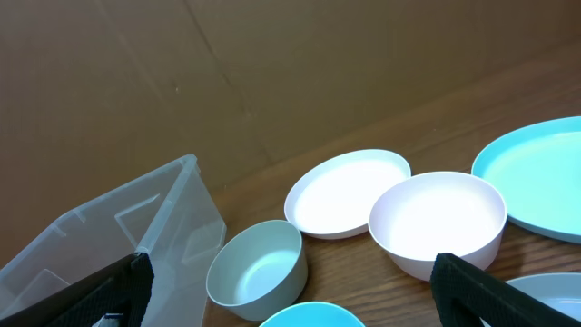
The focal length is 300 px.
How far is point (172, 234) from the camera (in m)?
0.33
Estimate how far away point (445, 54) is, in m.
0.55
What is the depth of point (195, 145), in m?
0.64
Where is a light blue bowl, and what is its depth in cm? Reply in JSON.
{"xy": [310, 313], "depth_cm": 24.4}
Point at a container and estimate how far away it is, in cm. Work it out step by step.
Pixel: (107, 231)
Edge pixels: (34, 240), (222, 240)
Span in the image = 222 - 34 = 188 px
Real span ≈ 28.8 cm
Depth = focal length * real span / span in the image = 300 * 28.8 / 188 = 46.0 cm
